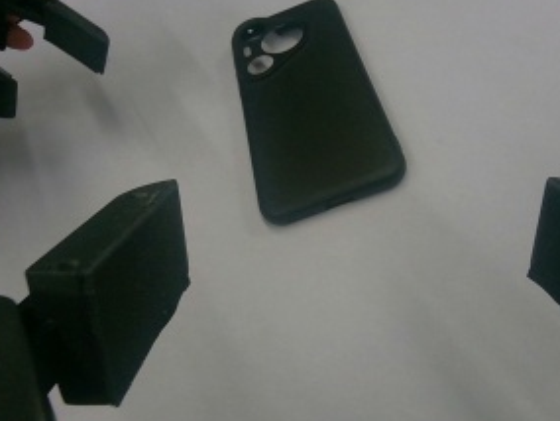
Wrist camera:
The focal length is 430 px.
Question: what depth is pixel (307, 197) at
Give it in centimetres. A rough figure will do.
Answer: Roughly 21 centimetres from the viewpoint.

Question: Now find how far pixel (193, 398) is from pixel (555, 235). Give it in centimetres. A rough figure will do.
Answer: 16 centimetres

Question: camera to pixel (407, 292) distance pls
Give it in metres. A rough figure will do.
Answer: I'd say 0.18 metres.

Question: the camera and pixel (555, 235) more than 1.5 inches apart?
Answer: Yes.

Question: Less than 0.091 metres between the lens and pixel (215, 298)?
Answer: No.

